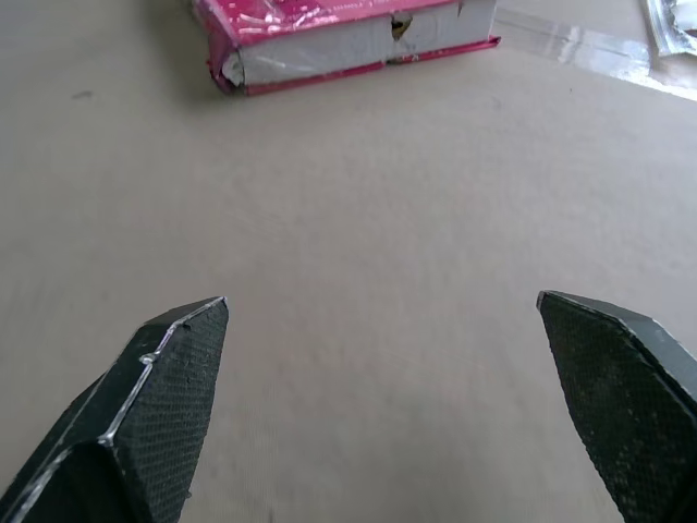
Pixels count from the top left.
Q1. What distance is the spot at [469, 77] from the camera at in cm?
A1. 21.1 centimeters

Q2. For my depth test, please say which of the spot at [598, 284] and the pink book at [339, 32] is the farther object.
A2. the pink book at [339, 32]

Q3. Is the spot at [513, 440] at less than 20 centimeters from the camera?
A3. yes

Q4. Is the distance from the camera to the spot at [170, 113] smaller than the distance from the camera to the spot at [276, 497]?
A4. no

